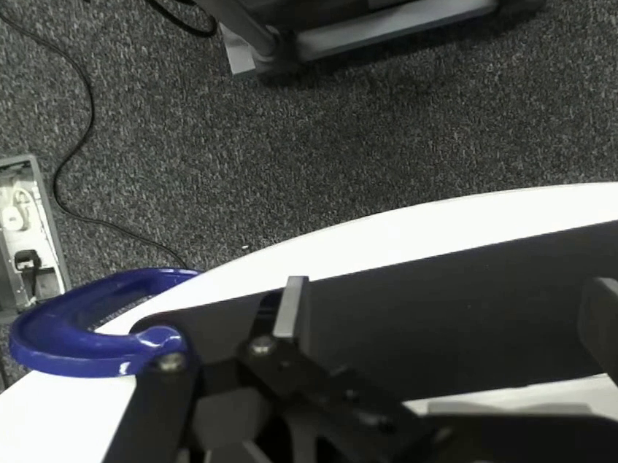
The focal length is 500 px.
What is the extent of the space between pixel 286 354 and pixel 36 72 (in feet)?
3.733

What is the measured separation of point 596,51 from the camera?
0.875m

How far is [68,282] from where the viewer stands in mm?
1107

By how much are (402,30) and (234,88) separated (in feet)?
1.117

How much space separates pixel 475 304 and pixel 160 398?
0.190m

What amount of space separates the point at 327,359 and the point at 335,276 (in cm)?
4.6

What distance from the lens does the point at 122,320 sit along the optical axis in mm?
286

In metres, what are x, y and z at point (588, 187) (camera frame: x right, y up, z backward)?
(0.139, 0.022, -0.238)

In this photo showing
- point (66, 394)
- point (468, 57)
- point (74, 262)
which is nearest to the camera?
point (66, 394)

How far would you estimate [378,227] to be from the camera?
0.257m

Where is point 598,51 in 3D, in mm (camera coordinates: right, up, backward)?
(529, 329, -875)

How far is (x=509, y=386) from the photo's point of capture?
25.4cm

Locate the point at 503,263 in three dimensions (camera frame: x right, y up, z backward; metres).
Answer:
(0.098, -0.016, -0.246)

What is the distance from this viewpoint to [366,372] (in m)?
0.265

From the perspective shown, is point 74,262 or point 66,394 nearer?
point 66,394

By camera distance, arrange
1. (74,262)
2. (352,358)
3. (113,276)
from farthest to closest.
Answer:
1. (74,262)
2. (113,276)
3. (352,358)

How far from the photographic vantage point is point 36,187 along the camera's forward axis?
1109 mm

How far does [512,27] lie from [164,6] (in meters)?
0.660

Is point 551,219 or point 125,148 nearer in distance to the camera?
point 551,219

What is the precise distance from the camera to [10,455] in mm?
310

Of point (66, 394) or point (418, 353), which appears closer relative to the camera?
point (418, 353)

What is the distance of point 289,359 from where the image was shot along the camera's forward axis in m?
0.109

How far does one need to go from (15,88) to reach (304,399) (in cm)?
117.9
